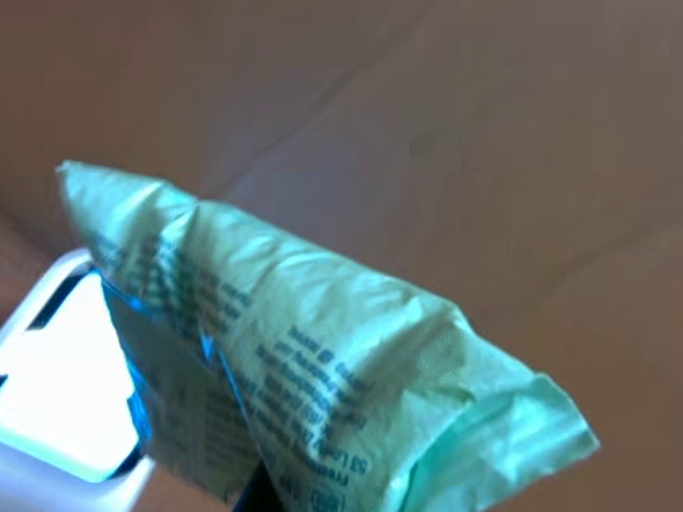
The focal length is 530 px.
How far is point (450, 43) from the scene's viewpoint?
23.0 cm

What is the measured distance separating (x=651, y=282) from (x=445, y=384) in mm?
245

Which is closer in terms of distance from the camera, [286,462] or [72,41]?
[286,462]

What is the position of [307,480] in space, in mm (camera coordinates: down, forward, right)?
(30, 70, -4)

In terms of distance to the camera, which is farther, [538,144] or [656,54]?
[538,144]

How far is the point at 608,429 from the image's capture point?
324mm

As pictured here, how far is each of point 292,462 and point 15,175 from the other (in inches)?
13.07

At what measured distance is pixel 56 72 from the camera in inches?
11.24

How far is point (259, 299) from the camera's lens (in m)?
0.08

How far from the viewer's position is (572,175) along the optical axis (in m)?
0.25

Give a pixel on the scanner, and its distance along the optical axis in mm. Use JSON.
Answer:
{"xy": [30, 421], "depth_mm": 222}

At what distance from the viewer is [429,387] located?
6.9 cm

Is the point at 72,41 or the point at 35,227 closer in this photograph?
the point at 72,41

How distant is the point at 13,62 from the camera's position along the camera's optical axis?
289mm

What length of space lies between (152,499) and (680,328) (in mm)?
308

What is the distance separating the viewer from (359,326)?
7.7cm

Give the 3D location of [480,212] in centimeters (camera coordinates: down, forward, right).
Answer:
(-2.2, 26.8, 7.1)
